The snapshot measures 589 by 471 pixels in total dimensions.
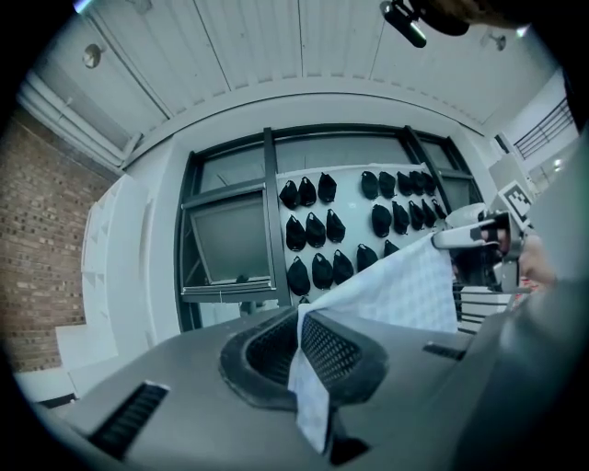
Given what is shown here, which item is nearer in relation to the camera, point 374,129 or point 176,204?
point 176,204

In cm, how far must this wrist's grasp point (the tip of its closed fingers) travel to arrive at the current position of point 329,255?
93.2

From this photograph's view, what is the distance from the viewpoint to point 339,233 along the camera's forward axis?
983mm

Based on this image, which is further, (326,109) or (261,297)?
(326,109)

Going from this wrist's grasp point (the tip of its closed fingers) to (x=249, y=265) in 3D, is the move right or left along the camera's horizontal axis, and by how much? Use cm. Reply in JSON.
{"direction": "left", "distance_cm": 42.6}

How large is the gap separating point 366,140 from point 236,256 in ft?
6.14

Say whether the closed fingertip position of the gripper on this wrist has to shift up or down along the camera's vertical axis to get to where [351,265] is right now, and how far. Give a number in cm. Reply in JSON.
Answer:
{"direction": "down", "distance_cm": 15.2}

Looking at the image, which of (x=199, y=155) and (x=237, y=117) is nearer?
(x=237, y=117)

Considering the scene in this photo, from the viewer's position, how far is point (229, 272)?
1.21 m

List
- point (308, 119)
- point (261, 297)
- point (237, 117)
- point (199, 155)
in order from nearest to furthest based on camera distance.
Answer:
point (261, 297), point (237, 117), point (308, 119), point (199, 155)

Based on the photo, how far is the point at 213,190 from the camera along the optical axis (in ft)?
3.55

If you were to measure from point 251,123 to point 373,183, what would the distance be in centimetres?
128.8

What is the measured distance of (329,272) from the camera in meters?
0.89

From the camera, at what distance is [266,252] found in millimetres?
1172

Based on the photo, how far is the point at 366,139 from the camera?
1.32 metres

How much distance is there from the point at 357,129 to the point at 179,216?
2020mm

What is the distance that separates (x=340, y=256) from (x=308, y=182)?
64.3cm

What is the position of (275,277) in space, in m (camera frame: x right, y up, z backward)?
(-0.137, -0.272, -0.882)

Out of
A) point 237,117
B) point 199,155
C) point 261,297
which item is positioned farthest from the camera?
point 199,155

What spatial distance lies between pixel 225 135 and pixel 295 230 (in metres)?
1.28

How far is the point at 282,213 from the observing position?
109.2 cm

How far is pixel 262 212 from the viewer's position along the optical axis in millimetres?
1168

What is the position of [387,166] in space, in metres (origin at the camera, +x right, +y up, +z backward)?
(0.890, 0.685, -1.126)

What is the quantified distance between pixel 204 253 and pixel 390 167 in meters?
2.01

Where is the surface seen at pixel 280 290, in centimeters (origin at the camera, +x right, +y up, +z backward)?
(-10.6, -35.2, -86.1)

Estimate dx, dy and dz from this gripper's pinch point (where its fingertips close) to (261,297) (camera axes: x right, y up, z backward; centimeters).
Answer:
(-24.6, -36.9, -77.9)

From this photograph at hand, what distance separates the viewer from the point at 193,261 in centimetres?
112.5
